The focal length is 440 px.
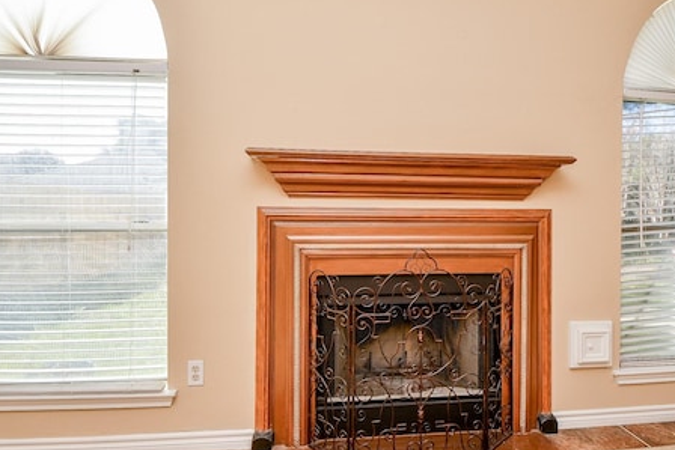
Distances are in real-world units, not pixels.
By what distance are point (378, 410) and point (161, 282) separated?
47.0 inches

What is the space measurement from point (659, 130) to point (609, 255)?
74cm

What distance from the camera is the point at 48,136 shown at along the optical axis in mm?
2081

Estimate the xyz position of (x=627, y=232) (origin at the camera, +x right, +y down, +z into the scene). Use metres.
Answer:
(1.55, 0.04, 2.22)

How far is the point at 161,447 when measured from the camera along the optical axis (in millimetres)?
2076

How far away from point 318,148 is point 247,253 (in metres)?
0.59

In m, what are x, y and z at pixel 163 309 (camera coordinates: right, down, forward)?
(-0.79, 0.39, 2.11)

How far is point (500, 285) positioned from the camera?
211 centimetres

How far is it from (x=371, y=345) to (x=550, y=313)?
3.00ft

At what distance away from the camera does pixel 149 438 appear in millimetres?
2076

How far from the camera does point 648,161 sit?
2.21 metres

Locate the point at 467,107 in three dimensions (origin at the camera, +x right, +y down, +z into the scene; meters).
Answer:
(0.64, -0.57, 2.09)

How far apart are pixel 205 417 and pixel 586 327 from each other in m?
1.90

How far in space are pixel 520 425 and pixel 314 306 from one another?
1188 mm

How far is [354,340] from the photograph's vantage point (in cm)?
204

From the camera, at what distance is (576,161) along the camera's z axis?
2.11 m

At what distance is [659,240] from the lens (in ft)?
7.33

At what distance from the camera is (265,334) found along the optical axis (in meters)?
2.05
